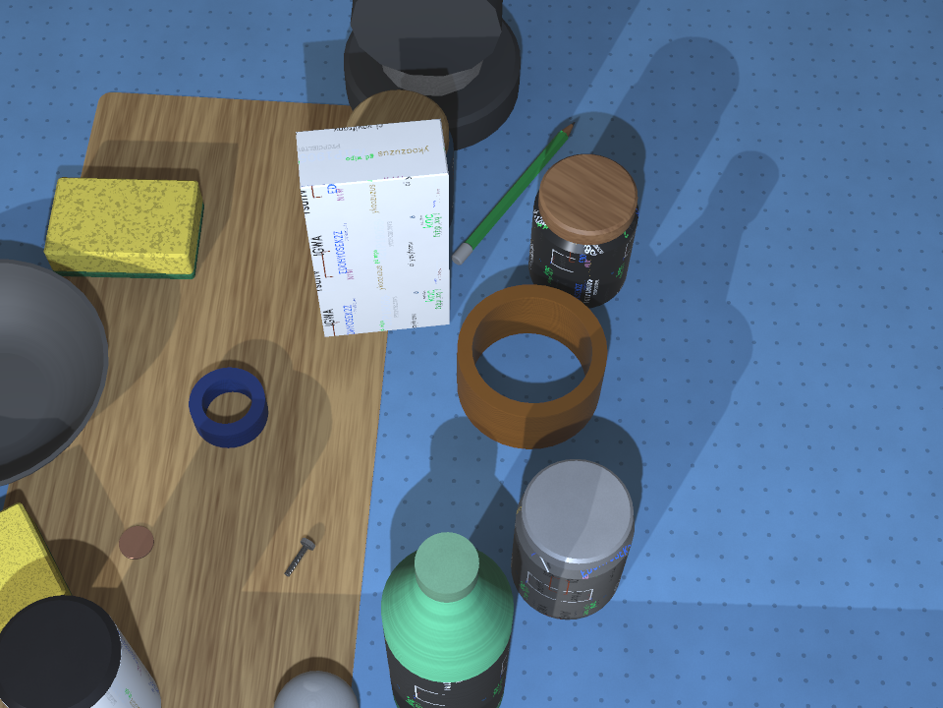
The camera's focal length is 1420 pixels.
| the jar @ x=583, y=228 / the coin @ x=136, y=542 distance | 0.339 m |
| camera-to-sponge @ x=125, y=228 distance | 0.952 m |
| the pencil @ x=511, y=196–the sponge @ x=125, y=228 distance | 0.265 m |
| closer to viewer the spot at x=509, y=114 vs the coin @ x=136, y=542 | the coin @ x=136, y=542 |
